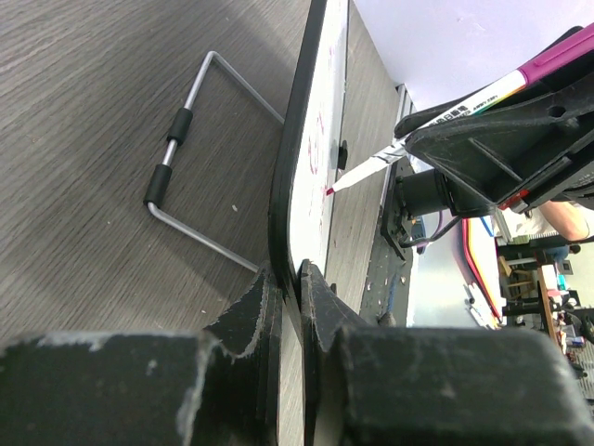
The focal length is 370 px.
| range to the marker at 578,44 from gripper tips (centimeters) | 19.7 |
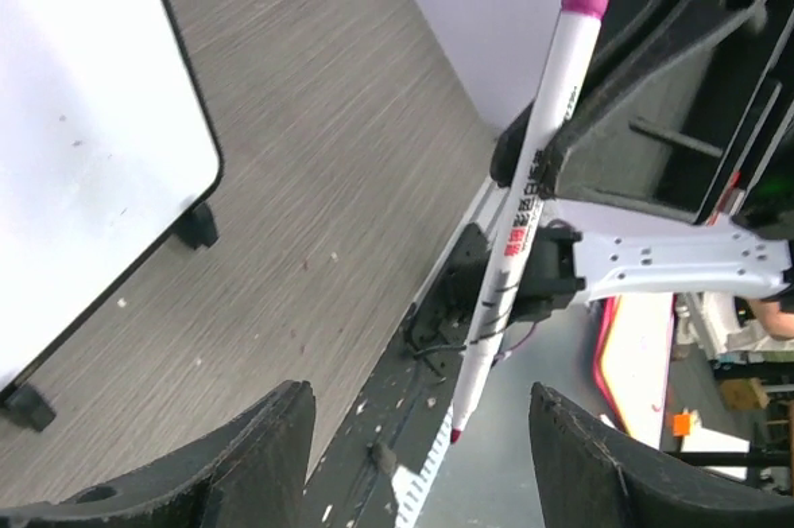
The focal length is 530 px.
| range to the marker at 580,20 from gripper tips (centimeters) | 10.1 |
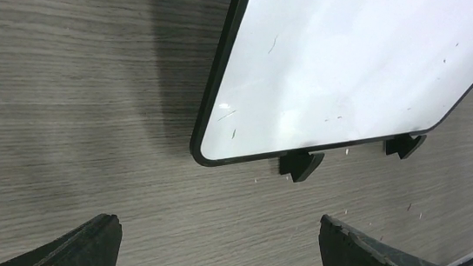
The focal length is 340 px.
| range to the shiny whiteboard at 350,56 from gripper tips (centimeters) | 13.6 |
